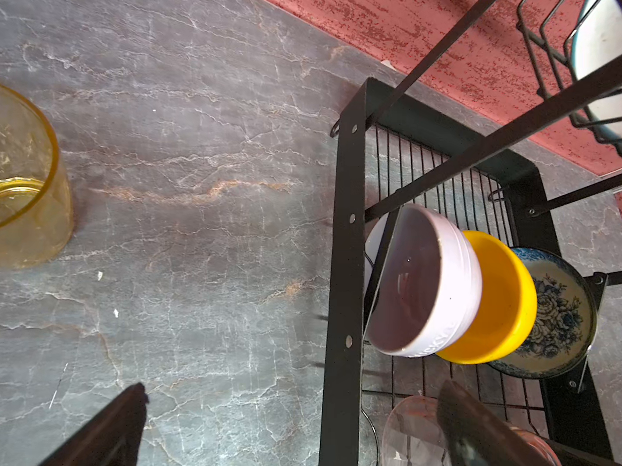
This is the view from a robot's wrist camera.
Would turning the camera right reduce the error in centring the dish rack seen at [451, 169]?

yes

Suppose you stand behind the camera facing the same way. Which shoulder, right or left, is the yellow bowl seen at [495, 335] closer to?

right

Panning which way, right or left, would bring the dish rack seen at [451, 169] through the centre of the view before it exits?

right

